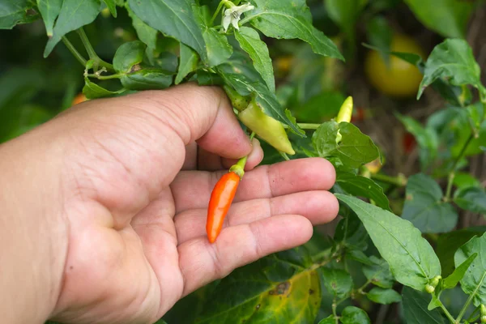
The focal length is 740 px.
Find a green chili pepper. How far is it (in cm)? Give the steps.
Pixel: (260, 121)
Edges: (223, 87), (293, 154)
Size in pixels = √((293 − 223)² + (154 − 87)²) = 97 px
True size ≈ 4.5 cm
Depth = focal length × true size ÷ size in pixels = 740 × 4.5 ÷ 97 = 34.3 cm
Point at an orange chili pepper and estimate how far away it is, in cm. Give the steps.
Pixel: (223, 198)
Edges: (207, 238), (251, 133)
Size in pixels = √((251 − 207)² + (238 − 133)²) = 114 px
True size ≈ 5.2 cm
Depth = focal length × true size ÷ size in pixels = 740 × 5.2 ÷ 114 = 33.8 cm
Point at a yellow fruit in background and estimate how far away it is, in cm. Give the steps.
Pixel: (396, 70)
Edges: (385, 94), (407, 36)
Size in pixels = √((407 − 385)² + (94 − 36)²) = 62 px
True size ≈ 4.9 cm
Depth = focal length × true size ÷ size in pixels = 740 × 4.9 ÷ 62 = 58.5 cm
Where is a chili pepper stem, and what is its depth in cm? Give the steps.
Pixel: (240, 163)
Edges: (236, 173), (253, 132)
Size in pixels = √((253 − 236)² + (173 − 132)²) = 44 px
True size ≈ 2.1 cm
Depth = focal length × true size ÷ size in pixels = 740 × 2.1 ÷ 44 = 35.3 cm
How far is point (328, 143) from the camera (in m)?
0.348
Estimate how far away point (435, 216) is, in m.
0.397
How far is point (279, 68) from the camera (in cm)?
61.6
